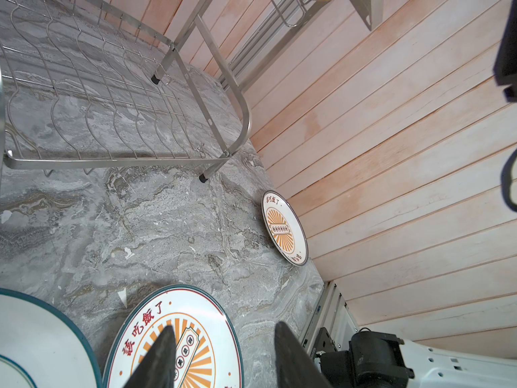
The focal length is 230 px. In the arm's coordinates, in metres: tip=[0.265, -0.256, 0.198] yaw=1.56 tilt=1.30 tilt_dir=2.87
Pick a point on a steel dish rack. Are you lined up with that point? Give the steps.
Steel dish rack: at (89, 70)
Where the gripper would land if lowered vertically: (94, 374)
Error right in the picture ≈ -0.139 m
Error up in the picture ≈ 0.359 m
Picture right, in the arm's axes = (cos(yaw), sin(yaw)) = (cos(1.56), sin(1.56)) = (0.011, 1.000)
Picture up, in the arm's axes = (-sin(yaw), cos(yaw)) = (-1.000, 0.011)
Move = error right · picture right + error up · picture up = -0.139 · (0.011, 1.000) + 0.359 · (-1.000, 0.011) = (-0.361, -0.135) m
Target = tip + move = (0.265, -0.256) + (-0.361, -0.135) = (-0.096, -0.391) m
Length of the move = √((-0.361)² + (-0.135)²) = 0.385 m
Lined up (within 0.02 m)? 0.385 ≥ 0.02, so no
